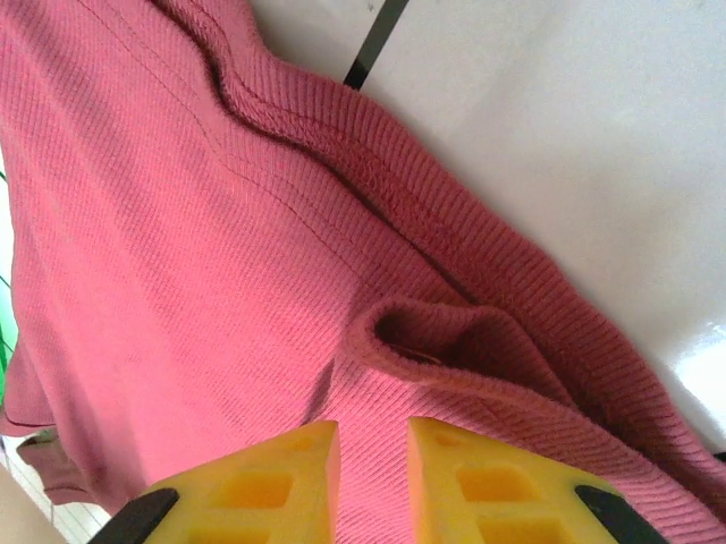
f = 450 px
Question: What depth does the camera see the surface at (380, 256) at? No need to be exact.
Answer: The depth at the surface at (380, 256) is 10 centimeters.

Question: Report the depth value at the surface at (196, 373). No need to be exact.
Answer: The estimated depth of the surface at (196, 373) from the camera is 18 centimeters.

Question: need distance the surface at (678, 179) to the surface at (307, 428)
No need to be exact.
Answer: The distance separating the surface at (678, 179) and the surface at (307, 428) is roughly 7 centimeters.

